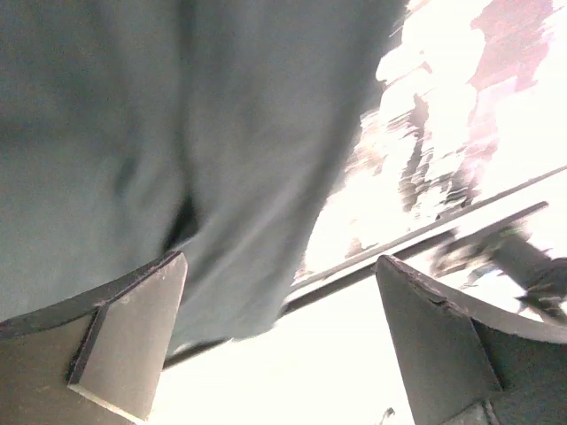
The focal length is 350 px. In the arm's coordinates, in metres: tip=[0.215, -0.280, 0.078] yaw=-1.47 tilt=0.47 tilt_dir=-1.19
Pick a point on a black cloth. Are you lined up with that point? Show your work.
Black cloth: at (190, 126)
Where the gripper would land: (224, 169)
Error right in the image ≈ -0.015 m
Error up in the image ≈ 0.031 m
Image right, in the arm's axes = (cos(yaw), sin(yaw)) = (cos(-1.47), sin(-1.47)) = (0.101, -0.995)
Image up, in the arm's axes = (-sin(yaw), cos(yaw)) = (0.995, 0.101)
Move = error right × image right + error up × image up = -0.015 × (0.101, -0.995) + 0.031 × (0.995, 0.101) = (0.029, 0.018) m
Target = tip + move = (0.215, -0.280) + (0.029, 0.018) = (0.244, -0.262) m
Distance to move = √(0.029² + 0.018²) = 0.034 m
Lined up (within 0.02 m)? 0.034 ≥ 0.02, so no
